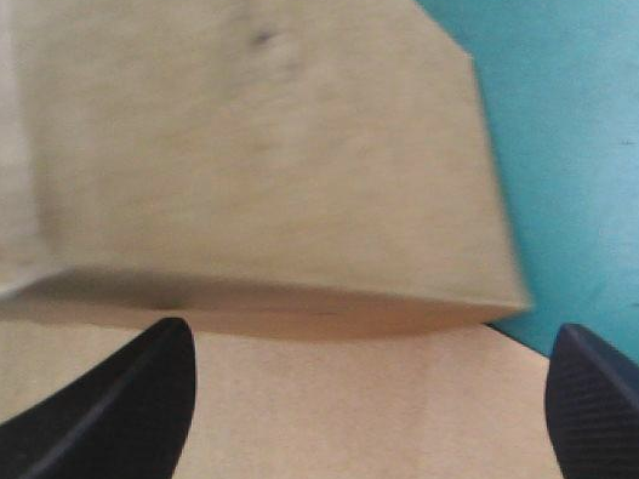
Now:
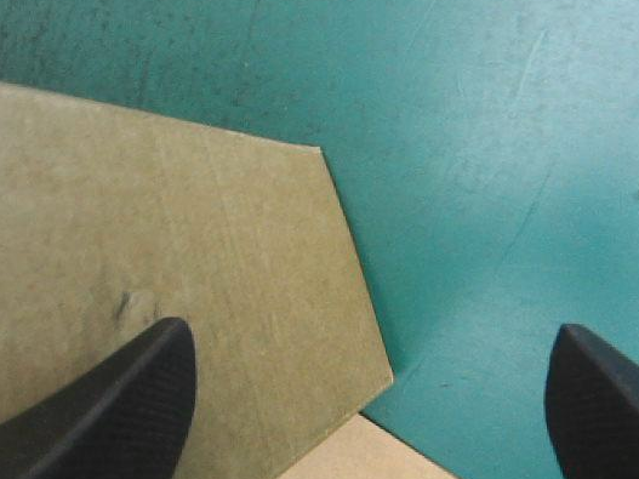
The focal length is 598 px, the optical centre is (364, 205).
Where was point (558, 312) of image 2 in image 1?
out of view
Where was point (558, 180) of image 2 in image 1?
out of view
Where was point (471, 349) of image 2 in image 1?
out of view
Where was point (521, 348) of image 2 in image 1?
out of view
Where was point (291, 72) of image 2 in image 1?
out of view
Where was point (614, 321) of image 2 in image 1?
out of view
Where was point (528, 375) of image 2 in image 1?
out of view
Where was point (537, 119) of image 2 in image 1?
out of view
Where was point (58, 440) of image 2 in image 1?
on the gripper
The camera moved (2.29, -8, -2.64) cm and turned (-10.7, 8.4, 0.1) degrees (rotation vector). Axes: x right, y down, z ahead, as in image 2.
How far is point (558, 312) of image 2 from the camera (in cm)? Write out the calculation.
Match in image 1: out of view, so can't triangulate
Depth ≈ 22.7 cm
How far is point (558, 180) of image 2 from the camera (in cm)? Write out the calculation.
Match in image 1: out of view, so can't triangulate
Depth ≈ 22.4 cm
